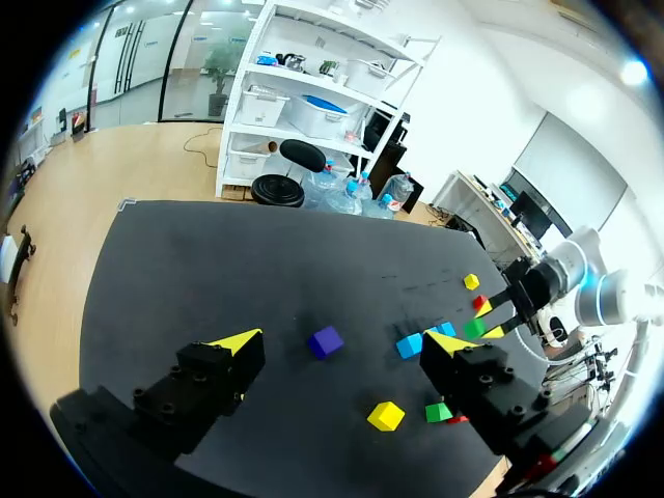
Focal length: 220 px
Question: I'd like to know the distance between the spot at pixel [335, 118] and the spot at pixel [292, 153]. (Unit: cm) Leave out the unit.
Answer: 40.0

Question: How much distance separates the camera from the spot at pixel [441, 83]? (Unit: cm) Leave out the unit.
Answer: 165.1

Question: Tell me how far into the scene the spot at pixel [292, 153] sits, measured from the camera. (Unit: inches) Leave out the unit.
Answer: 45.4

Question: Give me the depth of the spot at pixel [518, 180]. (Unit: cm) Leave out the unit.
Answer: 246.8

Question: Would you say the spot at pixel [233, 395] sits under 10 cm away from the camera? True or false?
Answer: true

